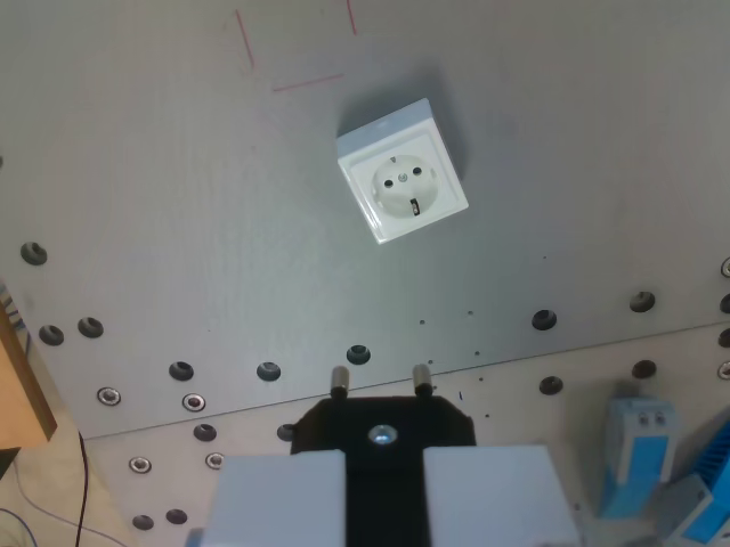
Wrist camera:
Q1. How far apart are pixel (7, 133) and pixel (529, 104) in real space, point to point?
A1. roughly 13.1 inches

Q2. How far apart are pixel (700, 290) and pixel (172, 89) in real space, point to point?
A2. roughly 15.0 inches

Q3. How far apart are pixel (238, 258) and pixel (254, 121) in real space, point to point?
A3. roughly 3.8 inches

Q4. Tell me the distance from the viewpoint to pixel (529, 104).
A4. roughly 17.0 inches

Q5. What's the distance to pixel (238, 258) from the camera position?
A5. roughly 19.1 inches

Q6. How far does the camera sit from pixel (700, 290)?
A6. roughly 19.3 inches

Q7. the depth at pixel (172, 89)?
A7. roughly 17.0 inches

Q8. Depth to pixel (254, 121), please.
A8. roughly 17.3 inches

